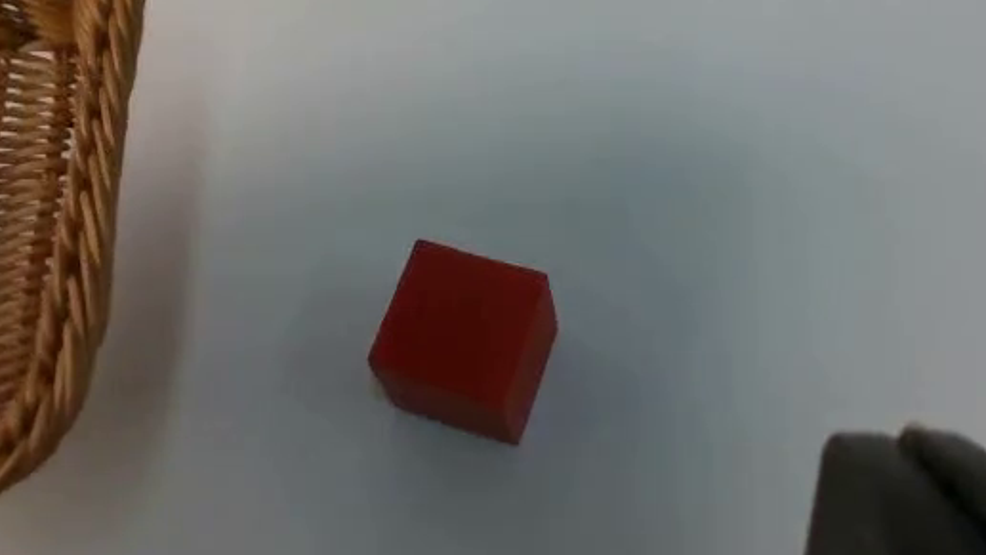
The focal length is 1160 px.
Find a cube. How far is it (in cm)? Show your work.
Pixel: (464, 338)
Edges: (385, 312), (546, 366)
Apparent span = √((546 - 385)² + (366 - 312)²) = 170 px
Actual span ≈ 6.3 cm
Distance from the camera = focal length × actual span / apparent span = 1160 × 6.3 / 170 = 43.0 cm
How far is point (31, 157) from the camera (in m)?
0.490
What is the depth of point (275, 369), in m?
0.453
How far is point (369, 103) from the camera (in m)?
0.505
